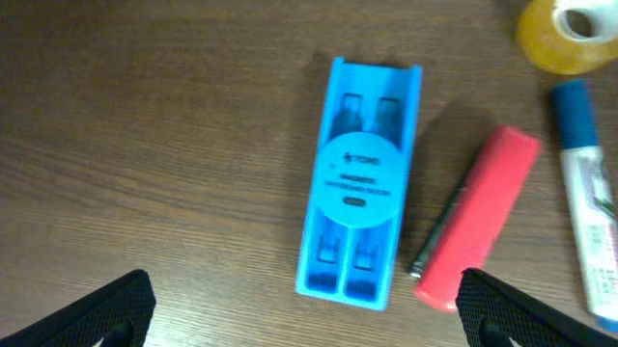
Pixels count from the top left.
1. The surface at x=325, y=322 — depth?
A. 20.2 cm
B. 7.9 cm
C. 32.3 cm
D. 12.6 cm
A. 20.2 cm
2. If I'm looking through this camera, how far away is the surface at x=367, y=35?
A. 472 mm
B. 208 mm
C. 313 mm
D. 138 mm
B. 208 mm
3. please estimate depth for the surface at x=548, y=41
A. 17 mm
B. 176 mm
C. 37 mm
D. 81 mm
B. 176 mm
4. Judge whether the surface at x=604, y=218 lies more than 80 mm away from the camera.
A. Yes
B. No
A. Yes
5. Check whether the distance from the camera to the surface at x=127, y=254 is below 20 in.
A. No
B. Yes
B. Yes
